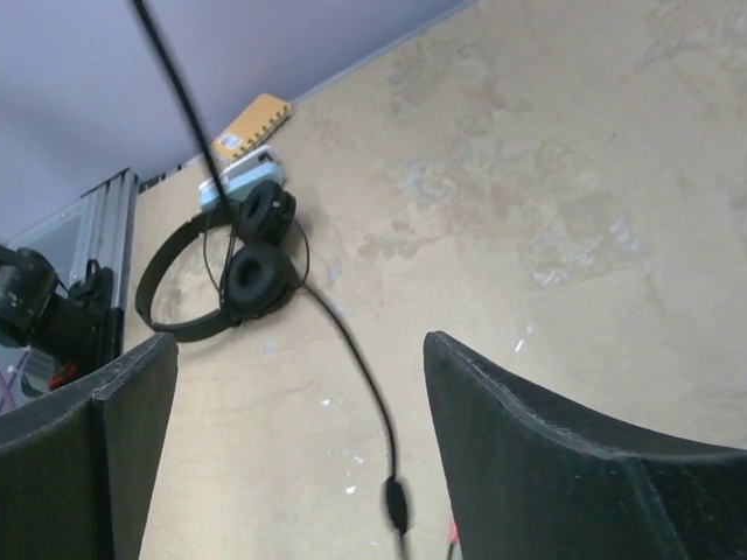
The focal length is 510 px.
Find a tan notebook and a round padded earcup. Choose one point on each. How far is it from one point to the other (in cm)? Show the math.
Tan notebook: pixel (265, 113), depth ~ 65.4 cm
Round padded earcup: pixel (265, 216), depth ~ 47.8 cm
Gap in the image plane ~ 15.9 cm
Depth gap = 65.4 - 47.8 = 17.6 cm
Distance = sqrt(gap in the image plane**2 + depth gap**2) = sqrt(15.9**2 + 17.6**2) = 23.7 cm
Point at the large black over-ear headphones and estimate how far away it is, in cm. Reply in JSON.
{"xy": [263, 282], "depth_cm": 45.8}
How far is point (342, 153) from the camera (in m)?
0.56
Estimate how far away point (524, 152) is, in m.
0.44
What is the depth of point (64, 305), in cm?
54.9
